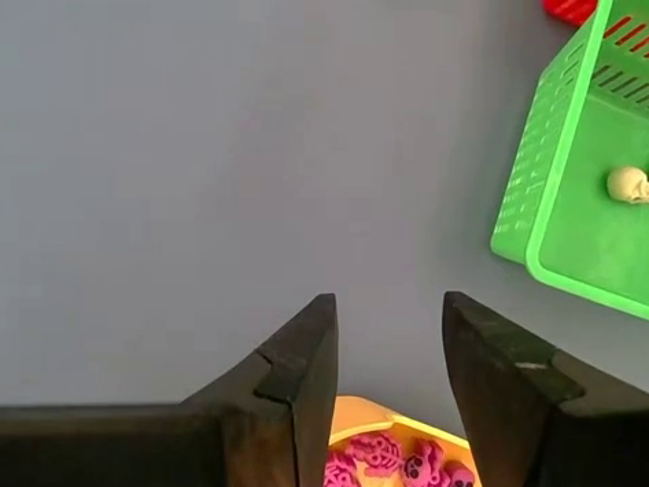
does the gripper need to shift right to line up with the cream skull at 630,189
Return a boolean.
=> true
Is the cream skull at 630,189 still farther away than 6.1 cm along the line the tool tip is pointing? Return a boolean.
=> true
